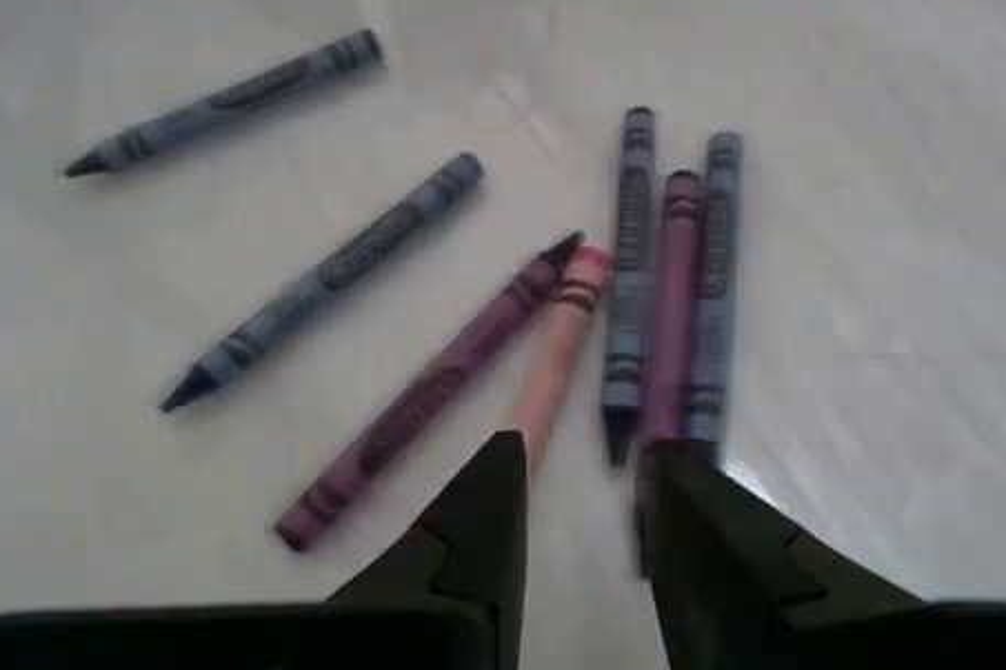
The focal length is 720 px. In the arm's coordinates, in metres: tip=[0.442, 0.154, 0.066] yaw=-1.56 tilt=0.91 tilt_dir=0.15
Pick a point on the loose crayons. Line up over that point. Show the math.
Loose crayons: pixel (629, 278)
Spot straight below the gripper: (606, 529)
Error right in the picture: about 0.009 m
Error up in the picture: about 0.055 m
Picture right, in the arm's axes = (cos(yaw), sin(yaw)) = (cos(-1.56), sin(-1.56)) = (0.011, -1.000)
Picture up, in the arm's axes = (-sin(yaw), cos(yaw)) = (1.000, 0.011)
Move = error right * picture right + error up * picture up = 0.009 * (0.011, -1.000) + 0.055 * (1.000, 0.011) = (0.055, -0.008) m
Goal = tip + move = (0.442, 0.154) + (0.055, -0.008) = (0.497, 0.146) m
Length of the move = sqrt(0.055^2 + (-0.008)^2) = 0.056 m
Already lined up (within 0.02 m)? 0.056 >= 0.02, so no
